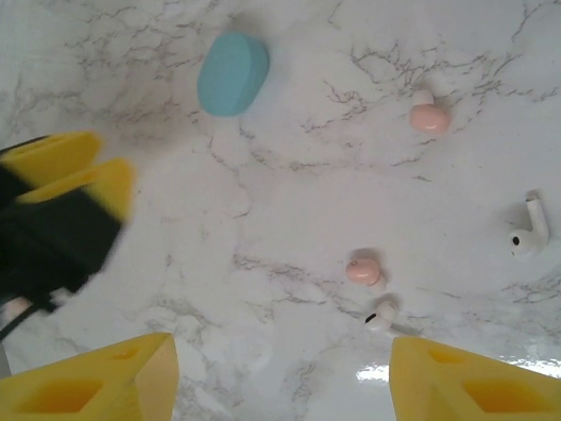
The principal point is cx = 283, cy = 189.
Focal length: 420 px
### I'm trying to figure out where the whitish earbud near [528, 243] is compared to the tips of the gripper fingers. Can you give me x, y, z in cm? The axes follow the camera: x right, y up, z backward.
(11.9, 0.9, -10.8)

